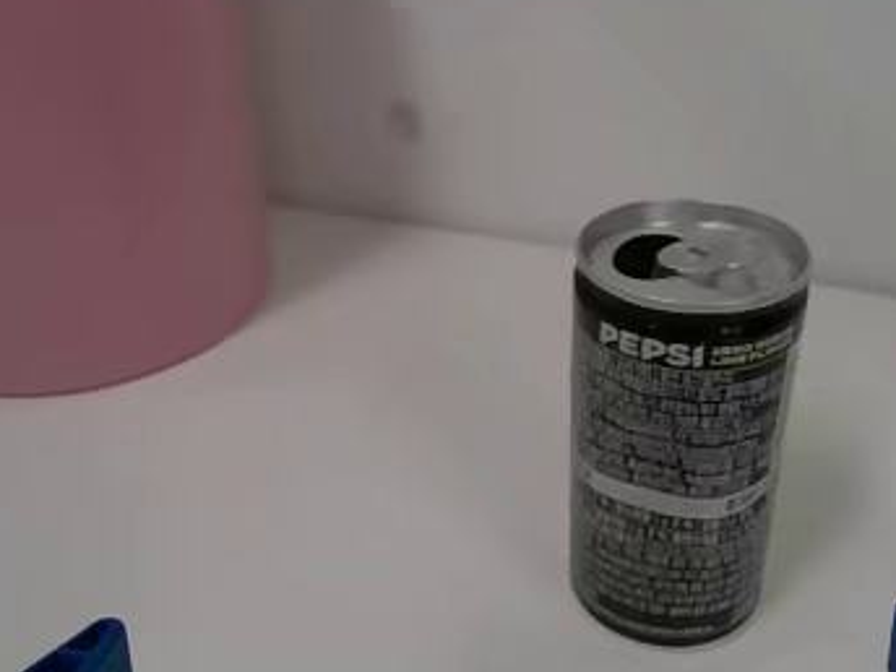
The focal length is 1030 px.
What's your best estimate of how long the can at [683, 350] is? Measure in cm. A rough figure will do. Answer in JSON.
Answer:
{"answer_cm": 11}
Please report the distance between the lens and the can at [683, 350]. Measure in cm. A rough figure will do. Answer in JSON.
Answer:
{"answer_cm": 21}
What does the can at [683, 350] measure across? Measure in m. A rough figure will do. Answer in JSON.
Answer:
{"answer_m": 0.05}
